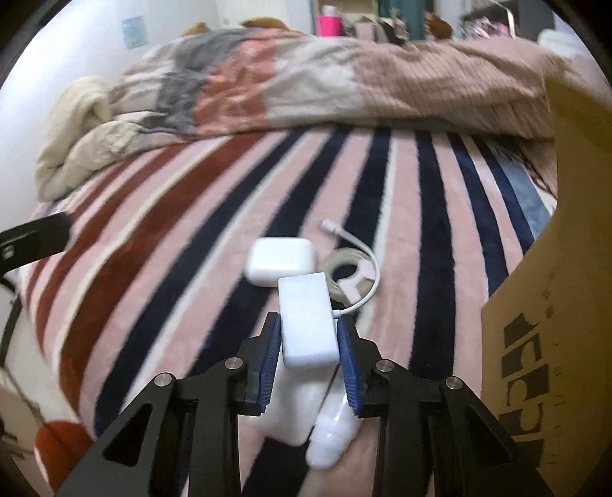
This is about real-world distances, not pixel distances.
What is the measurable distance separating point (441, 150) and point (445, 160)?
0.130 ft

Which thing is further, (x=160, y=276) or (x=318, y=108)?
(x=318, y=108)

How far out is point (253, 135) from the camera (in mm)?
357

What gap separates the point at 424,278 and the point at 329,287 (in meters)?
0.076

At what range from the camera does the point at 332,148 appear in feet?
0.995

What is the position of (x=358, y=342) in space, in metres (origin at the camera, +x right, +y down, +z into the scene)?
(0.022, 0.034, 0.091)

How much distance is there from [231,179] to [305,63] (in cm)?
26.2

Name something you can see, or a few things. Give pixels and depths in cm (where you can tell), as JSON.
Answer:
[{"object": "coiled white cable", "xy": [376, 273]}, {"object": "white rectangular charger block", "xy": [308, 325], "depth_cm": 10.8}, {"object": "cardboard box", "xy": [555, 306]}]

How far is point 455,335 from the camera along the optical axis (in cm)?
13.5

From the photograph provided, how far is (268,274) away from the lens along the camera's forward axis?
16.8 cm

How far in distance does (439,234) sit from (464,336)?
9.7 centimetres

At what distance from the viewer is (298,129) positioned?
359 mm

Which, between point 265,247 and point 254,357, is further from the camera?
point 265,247

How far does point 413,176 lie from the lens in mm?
250

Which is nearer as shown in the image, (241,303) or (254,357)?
(254,357)

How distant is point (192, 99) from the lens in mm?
355

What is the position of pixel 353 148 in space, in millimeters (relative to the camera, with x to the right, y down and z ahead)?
(67, -159, 301)

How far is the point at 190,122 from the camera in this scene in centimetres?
36.8
